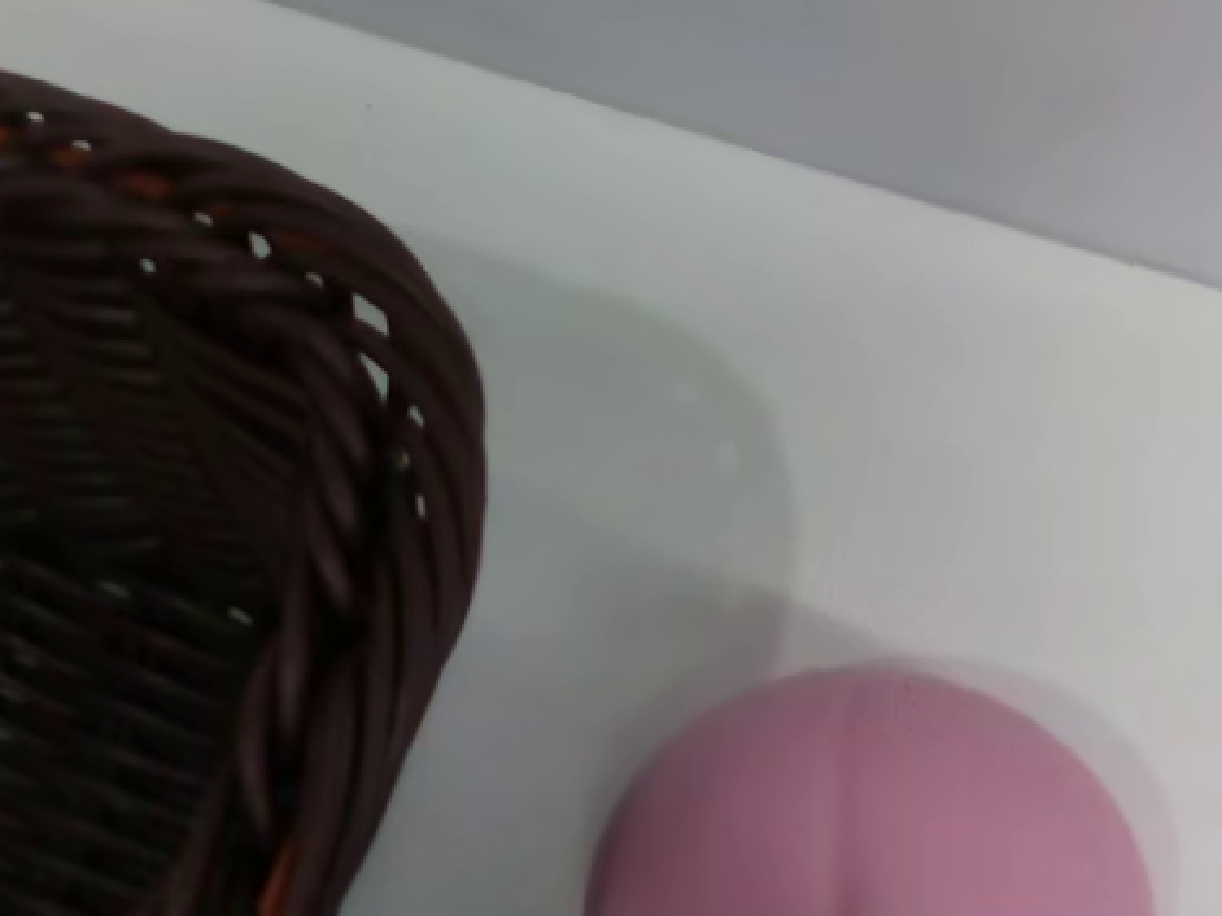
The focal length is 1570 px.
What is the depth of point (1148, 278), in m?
0.255
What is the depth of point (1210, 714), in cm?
22.2
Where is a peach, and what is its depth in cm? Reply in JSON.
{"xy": [873, 847], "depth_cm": 21.3}
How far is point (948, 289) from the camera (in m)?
0.260
